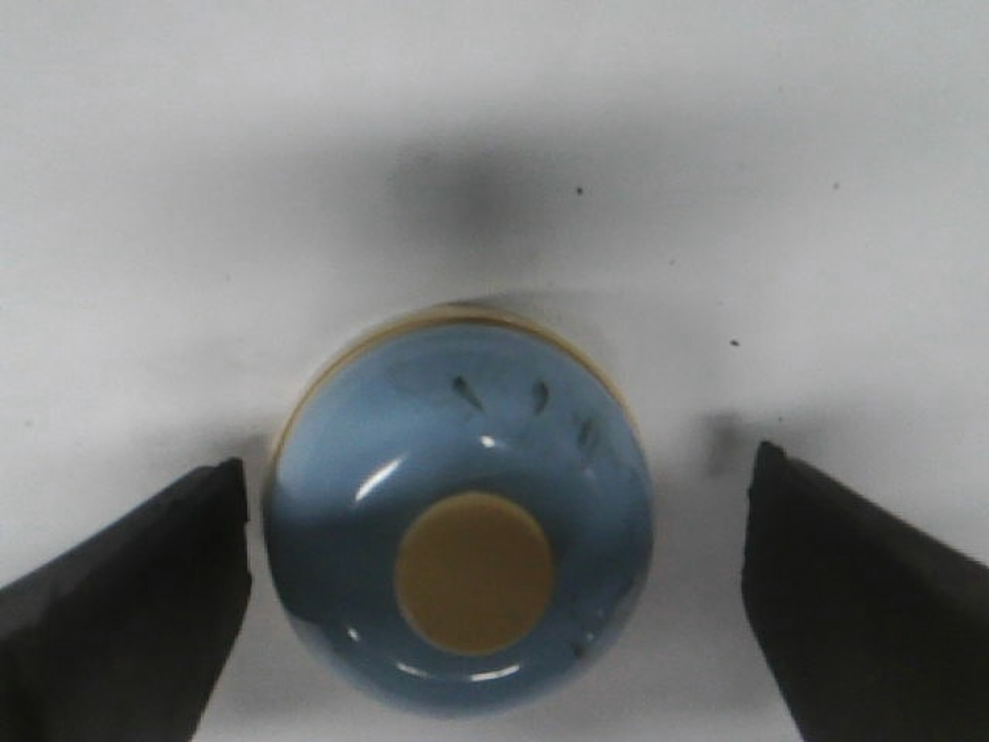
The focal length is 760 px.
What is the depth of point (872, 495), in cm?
14.5
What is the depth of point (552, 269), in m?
0.137
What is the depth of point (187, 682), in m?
0.089
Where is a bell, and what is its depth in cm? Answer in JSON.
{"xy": [459, 534], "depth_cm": 9.6}
